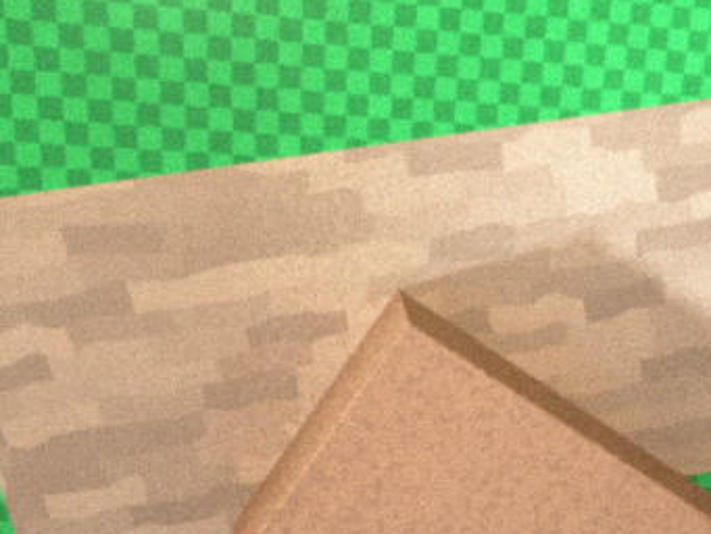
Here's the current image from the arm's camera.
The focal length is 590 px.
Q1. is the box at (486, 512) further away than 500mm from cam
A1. No.

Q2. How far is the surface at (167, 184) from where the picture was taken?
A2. Close to 28.9cm.

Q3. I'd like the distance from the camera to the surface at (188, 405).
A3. Looks like 31.0cm.

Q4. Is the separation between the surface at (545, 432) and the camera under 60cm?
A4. Yes.

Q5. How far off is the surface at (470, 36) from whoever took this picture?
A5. Estimated at 27.4cm.

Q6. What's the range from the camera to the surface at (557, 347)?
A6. Estimated at 30.3cm.

